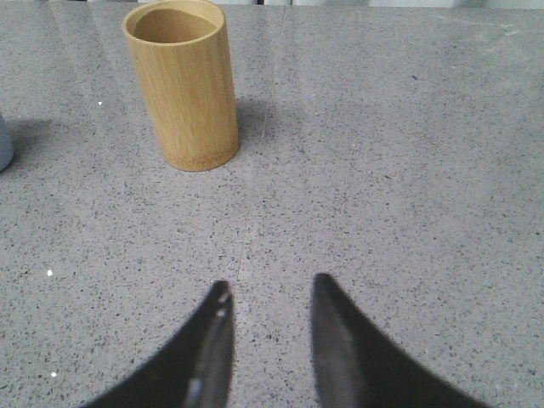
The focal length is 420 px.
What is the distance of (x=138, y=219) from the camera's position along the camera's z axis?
359 mm

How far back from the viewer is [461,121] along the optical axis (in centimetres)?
43.9

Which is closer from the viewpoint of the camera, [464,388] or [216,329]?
[216,329]

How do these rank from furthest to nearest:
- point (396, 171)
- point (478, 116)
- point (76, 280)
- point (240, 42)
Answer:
point (240, 42), point (478, 116), point (396, 171), point (76, 280)

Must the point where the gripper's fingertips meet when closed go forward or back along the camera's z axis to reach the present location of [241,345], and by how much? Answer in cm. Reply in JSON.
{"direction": "forward", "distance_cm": 16.7}

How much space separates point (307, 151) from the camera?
41.3 centimetres

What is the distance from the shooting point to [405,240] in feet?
1.110

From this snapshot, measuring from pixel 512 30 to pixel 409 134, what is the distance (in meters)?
0.283

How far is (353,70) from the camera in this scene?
1.678ft

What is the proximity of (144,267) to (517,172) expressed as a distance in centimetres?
34.0

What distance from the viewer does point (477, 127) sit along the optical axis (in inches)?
17.00

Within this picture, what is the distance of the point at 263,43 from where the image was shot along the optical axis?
22.12 inches

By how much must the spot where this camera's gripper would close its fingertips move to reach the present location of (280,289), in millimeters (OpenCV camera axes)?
(6, 39, 194)

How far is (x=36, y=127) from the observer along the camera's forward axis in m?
0.450

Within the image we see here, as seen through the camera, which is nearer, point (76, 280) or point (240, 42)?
point (76, 280)

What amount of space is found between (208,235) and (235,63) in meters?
0.271

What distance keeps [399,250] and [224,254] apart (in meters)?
0.138

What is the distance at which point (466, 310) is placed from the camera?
296 mm

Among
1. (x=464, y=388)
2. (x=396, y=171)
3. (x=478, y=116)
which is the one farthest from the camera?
(x=478, y=116)

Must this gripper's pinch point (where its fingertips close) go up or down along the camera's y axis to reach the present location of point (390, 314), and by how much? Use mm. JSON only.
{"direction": "down", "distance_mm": 53}

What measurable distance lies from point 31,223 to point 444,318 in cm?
33.6

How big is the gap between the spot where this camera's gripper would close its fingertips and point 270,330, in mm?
184

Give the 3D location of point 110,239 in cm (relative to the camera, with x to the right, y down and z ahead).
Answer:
(-13.1, 3.7, 34.6)

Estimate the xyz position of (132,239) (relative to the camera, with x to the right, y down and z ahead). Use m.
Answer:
(-0.113, 0.037, 0.345)

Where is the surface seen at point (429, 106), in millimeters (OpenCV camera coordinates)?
(175, -95, 459)

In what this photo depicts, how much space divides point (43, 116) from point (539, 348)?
50.0 cm

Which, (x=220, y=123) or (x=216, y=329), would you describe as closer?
(x=216, y=329)
